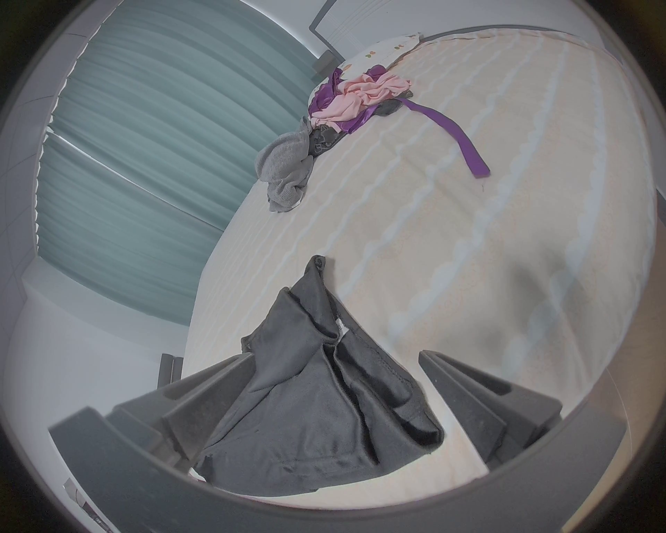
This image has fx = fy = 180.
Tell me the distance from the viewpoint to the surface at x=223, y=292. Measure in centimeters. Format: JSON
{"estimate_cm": 54.7}

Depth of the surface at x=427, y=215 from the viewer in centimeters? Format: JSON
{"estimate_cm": 15.7}

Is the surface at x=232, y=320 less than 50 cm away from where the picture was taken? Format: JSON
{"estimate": true}

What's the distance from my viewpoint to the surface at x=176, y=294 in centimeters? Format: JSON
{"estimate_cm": 170.3}

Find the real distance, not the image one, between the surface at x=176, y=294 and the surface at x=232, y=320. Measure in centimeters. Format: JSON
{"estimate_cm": 208.1}

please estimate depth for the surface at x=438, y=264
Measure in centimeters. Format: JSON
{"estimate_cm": 13.4}

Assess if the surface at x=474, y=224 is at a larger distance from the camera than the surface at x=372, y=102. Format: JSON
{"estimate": false}

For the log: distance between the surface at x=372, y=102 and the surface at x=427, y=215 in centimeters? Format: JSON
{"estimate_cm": 36.6}

